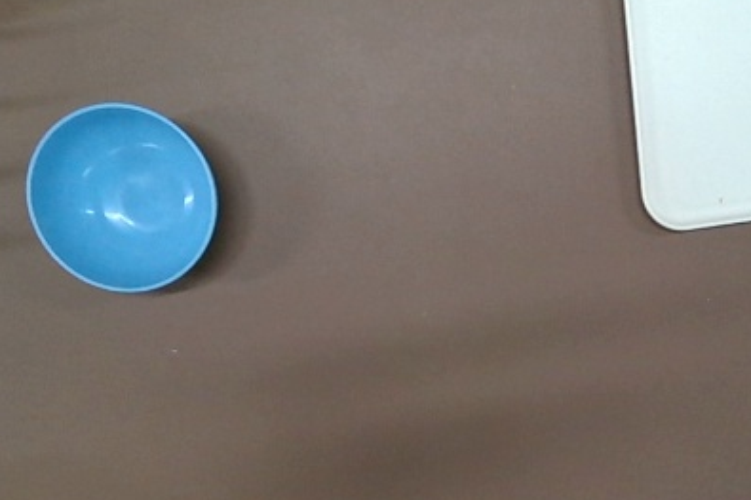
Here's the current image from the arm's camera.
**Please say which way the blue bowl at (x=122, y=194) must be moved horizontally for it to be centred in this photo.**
right

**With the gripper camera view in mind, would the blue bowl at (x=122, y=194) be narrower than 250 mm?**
yes

